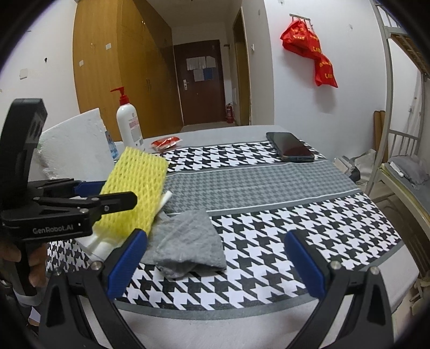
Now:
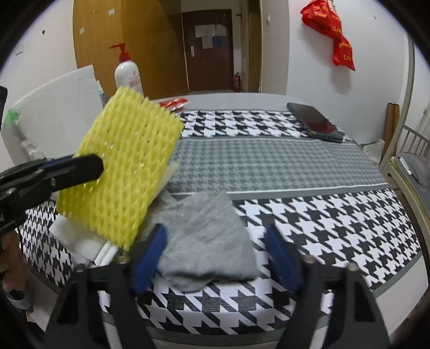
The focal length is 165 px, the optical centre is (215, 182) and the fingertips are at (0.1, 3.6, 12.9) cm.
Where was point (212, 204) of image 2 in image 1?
[194, 217]
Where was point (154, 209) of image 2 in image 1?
[154, 224]
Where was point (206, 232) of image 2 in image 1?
[188, 236]
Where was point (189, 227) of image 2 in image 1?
[176, 232]
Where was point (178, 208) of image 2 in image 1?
[170, 222]
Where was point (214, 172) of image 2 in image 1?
[199, 197]
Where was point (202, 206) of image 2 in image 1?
[187, 218]
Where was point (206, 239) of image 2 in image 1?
[188, 241]
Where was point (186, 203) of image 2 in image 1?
[176, 219]
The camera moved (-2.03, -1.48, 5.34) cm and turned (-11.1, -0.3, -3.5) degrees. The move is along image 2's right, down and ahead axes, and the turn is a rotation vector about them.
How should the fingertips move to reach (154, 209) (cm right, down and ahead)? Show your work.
Same point in image 1: (154, 224)
Lens distortion: too large to triangulate
Depth ≈ 13.5 cm
Right of the camera ≈ -5.3 cm
Down from the camera ≈ 2.3 cm
Offset = (right, down, depth) - fingertips = (-5.3, 2.3, 13.5) - (0.1, 3.6, 12.9) = (-5.4, -1.3, 0.6) cm
Would closing now pinch that exact spot? no
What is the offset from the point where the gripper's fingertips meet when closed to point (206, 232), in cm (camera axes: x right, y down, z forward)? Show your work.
Same point in image 1: (188, 236)
Lens distortion: small
With the camera's turn undone = (188, 236) rotated by (11.1, 0.3, 3.5) degrees = (188, 201)
Parallax in y = 201 - 232 = -31 px
Pixels from centre = 201 - 182 = 19 px
Depth = (focal length * move down - pixels from centre * move ahead) / parallax = (165 * (-1.48) - 19 * 5.34) / (-31) = (-244.2 - 101.46) / (-31) = -345.66 / (-31) = 11.2 cm
Right of the camera = (x - centre x) * depth / focal length = (206 - 215) * 11.2 / 165 = -0.6 cm
Down from the camera = (y - centre y) * depth / focal length = (232 - 182) * 11.2 / 165 = 3.4 cm
Offset = (right, down, depth) - fingertips = (-0.6, 3.4, 11.2) - (0.1, 3.6, 12.9) = (-0.7, -0.2, -1.7) cm
Would closing now pinch that exact spot? yes
